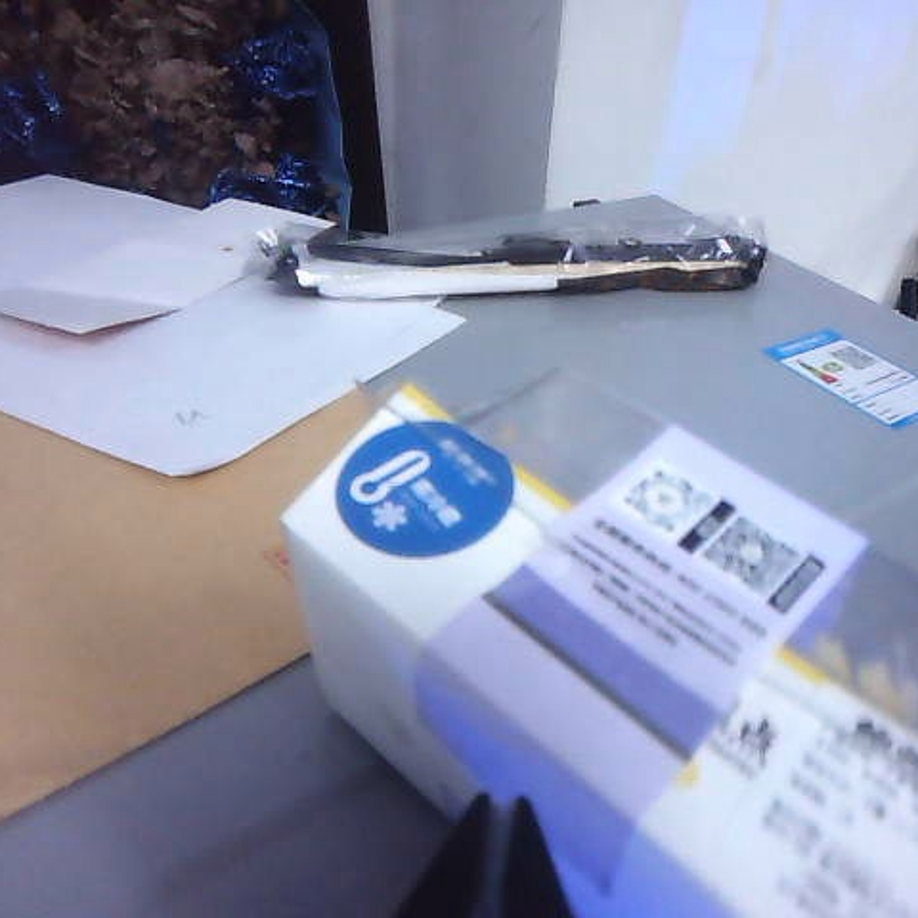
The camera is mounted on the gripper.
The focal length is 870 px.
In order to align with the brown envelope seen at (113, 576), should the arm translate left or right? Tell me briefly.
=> Confirmed: left.
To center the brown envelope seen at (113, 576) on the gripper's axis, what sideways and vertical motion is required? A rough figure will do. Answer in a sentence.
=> It's 0.10m to the left and 0.05m down in the gripper's frame.
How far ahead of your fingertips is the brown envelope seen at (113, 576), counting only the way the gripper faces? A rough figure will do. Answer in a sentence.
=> The brown envelope seen at (113, 576) is 0.10m ahead.
